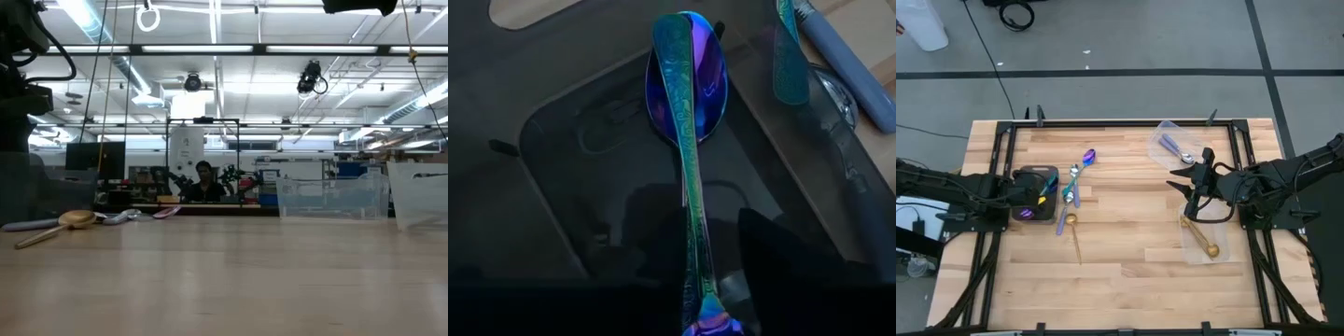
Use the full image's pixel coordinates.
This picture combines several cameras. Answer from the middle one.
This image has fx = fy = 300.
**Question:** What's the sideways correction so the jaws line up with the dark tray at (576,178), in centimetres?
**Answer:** left by 6.7 centimetres

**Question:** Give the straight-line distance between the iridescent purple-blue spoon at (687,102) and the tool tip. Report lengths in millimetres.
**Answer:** 50 millimetres

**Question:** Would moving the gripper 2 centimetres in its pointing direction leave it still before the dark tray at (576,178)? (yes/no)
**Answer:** yes

